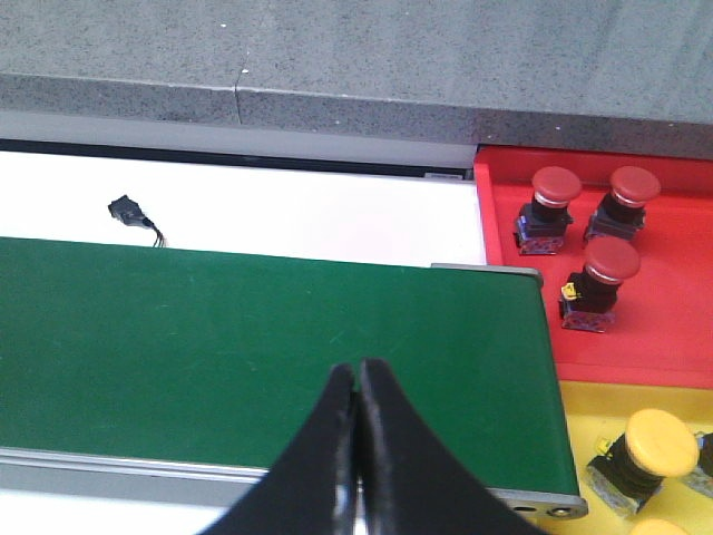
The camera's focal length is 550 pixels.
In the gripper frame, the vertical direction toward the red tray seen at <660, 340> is down.
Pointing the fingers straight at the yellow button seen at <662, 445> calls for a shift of 0.164 meters to the right and 0.132 meters down.
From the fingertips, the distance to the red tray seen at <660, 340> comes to 0.397 meters.
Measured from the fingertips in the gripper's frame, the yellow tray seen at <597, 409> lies 0.166 meters to the right, 0.166 meters down and 0.228 meters forward.
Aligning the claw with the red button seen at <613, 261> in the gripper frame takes 0.177 meters to the right and 0.069 meters down.
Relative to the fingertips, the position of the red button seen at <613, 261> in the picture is higher.
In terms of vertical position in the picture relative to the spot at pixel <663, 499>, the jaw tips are further up.
